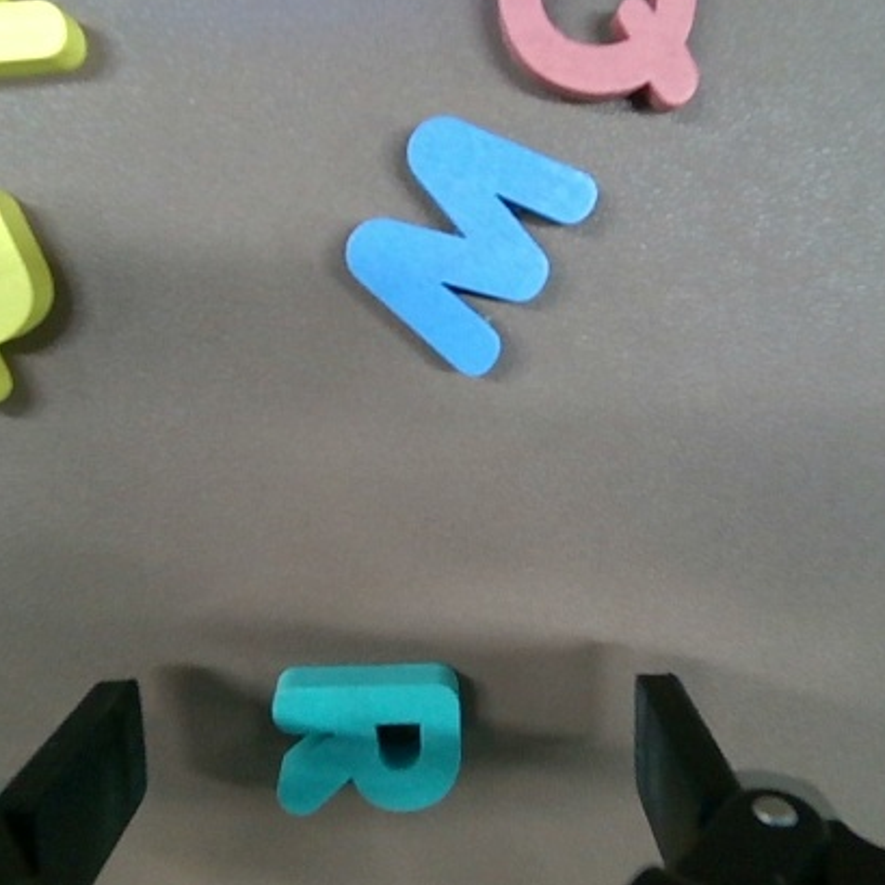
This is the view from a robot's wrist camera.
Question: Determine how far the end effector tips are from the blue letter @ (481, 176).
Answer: 3.9 inches in a straight line.

